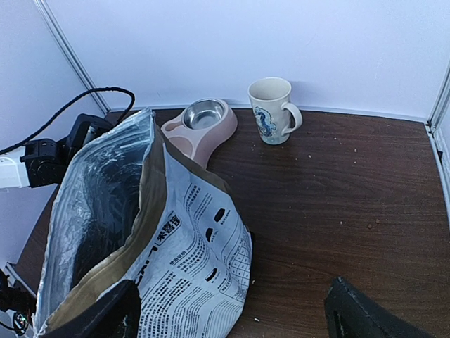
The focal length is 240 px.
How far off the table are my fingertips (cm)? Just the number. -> 32
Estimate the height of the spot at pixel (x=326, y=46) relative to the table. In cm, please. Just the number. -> 18
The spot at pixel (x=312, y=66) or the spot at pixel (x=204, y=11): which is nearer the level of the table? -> spot at pixel (x=312, y=66)
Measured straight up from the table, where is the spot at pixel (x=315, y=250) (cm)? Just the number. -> 0
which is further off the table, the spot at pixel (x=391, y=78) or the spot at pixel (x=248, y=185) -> spot at pixel (x=391, y=78)
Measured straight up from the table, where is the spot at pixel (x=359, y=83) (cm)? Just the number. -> 8
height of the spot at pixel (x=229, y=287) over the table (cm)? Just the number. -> 13
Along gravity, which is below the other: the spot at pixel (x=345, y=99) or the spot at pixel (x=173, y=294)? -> spot at pixel (x=345, y=99)
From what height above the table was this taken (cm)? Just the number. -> 42
